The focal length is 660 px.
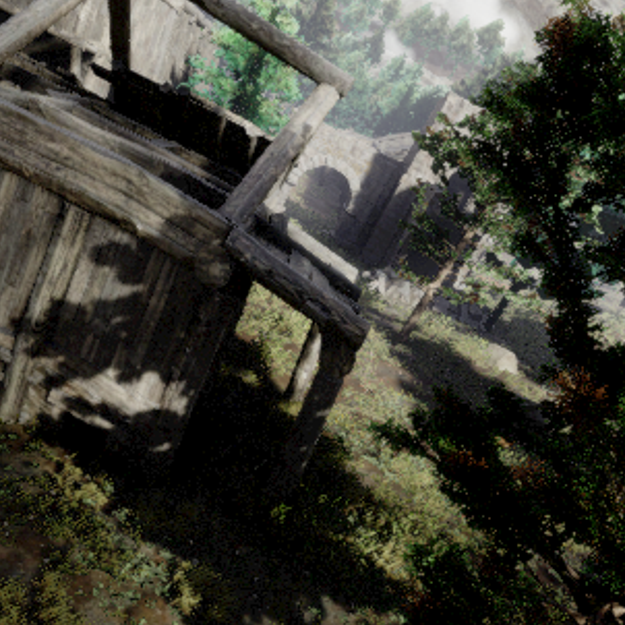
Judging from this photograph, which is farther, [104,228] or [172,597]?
[104,228]

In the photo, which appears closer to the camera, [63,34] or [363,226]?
[63,34]

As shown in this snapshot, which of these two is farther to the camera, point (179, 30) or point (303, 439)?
point (179, 30)

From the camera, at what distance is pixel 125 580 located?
7494 millimetres

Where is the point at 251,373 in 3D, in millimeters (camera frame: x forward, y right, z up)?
(15591, -1513, -1475)

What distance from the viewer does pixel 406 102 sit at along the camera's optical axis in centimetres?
8177

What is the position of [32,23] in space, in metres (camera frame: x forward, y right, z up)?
(10.74, -4.59, 4.65)

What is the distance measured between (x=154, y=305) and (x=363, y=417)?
7673 mm

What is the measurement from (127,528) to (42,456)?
1.97 meters

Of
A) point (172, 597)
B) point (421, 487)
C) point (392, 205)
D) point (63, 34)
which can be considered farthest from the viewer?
point (392, 205)

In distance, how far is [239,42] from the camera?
2571cm

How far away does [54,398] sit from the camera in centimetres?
973

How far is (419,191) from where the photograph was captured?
20282mm

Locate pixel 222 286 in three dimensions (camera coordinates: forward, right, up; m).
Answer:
(9.43, -1.33, 0.35)

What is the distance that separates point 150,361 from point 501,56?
71618 mm

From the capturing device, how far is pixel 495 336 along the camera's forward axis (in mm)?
28151

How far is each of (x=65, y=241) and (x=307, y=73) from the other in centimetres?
626

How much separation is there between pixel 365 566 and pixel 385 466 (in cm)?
402

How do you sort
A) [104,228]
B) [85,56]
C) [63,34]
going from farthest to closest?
[85,56] > [63,34] > [104,228]

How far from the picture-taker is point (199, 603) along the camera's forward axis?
7.74 meters

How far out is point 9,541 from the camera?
7.29 meters

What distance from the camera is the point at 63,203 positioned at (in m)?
9.27

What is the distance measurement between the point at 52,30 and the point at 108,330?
17.7m
